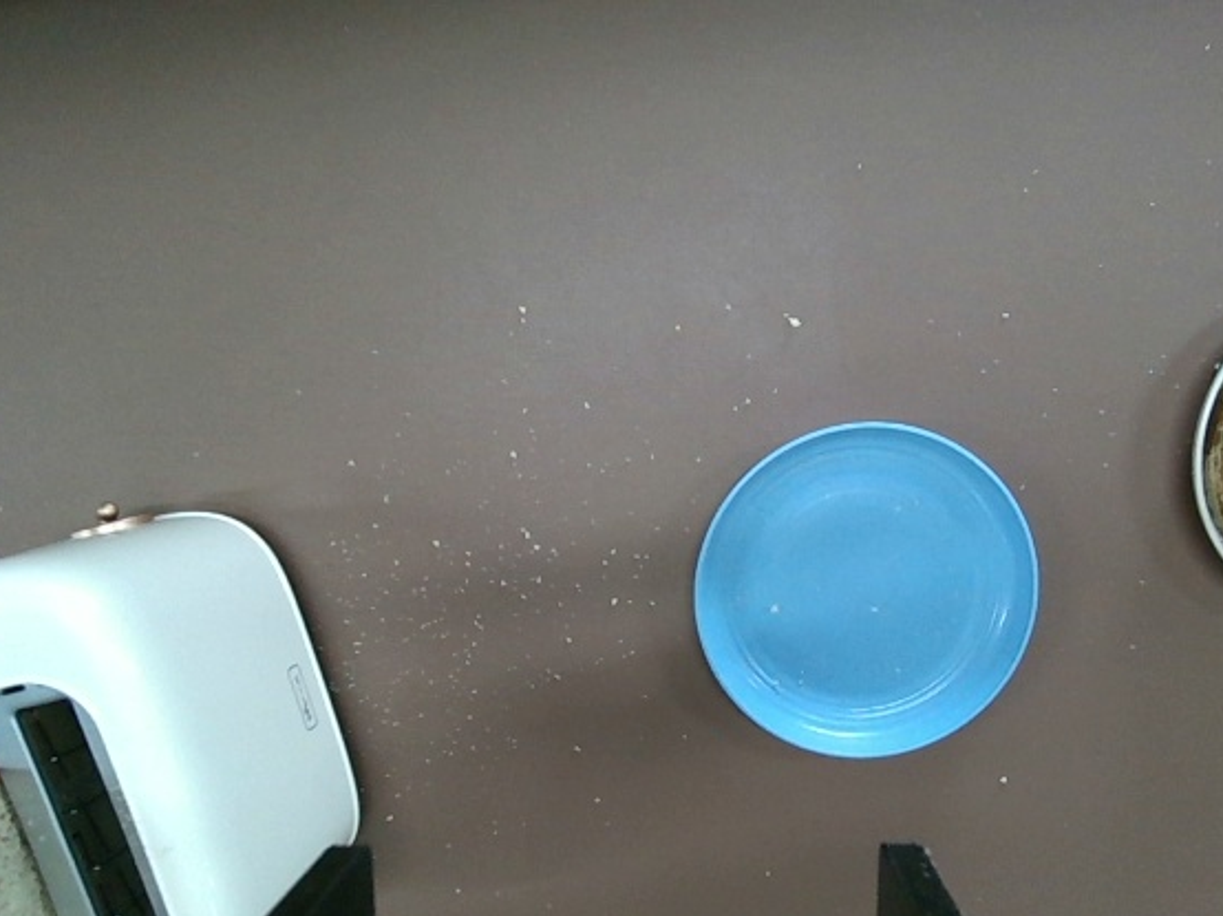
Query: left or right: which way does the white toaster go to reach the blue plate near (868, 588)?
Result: right
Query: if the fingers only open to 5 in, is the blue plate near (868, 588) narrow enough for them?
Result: Nope.
